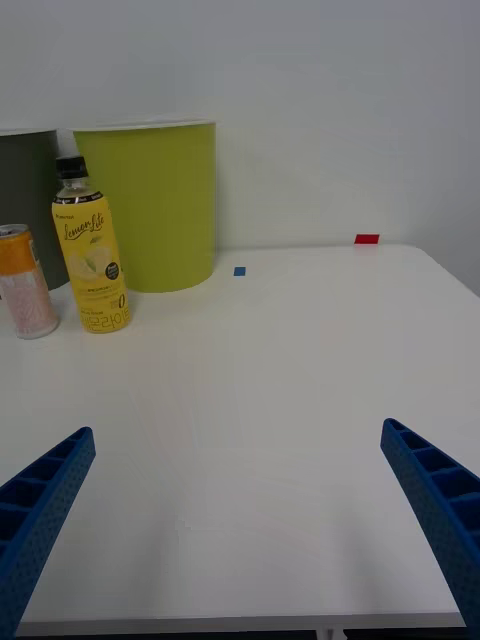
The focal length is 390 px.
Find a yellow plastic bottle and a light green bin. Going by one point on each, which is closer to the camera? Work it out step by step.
Yellow plastic bottle: pixel (91, 249), depth ≈ 44.4 cm
Light green bin: pixel (152, 203), depth ≈ 52.1 cm
Depths: 44.4 < 52.1
Closer to the camera: yellow plastic bottle
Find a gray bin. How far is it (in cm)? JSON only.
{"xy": [27, 200], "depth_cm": 54.3}
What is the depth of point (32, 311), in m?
0.475
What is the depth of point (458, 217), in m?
0.726
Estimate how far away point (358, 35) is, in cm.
57.7
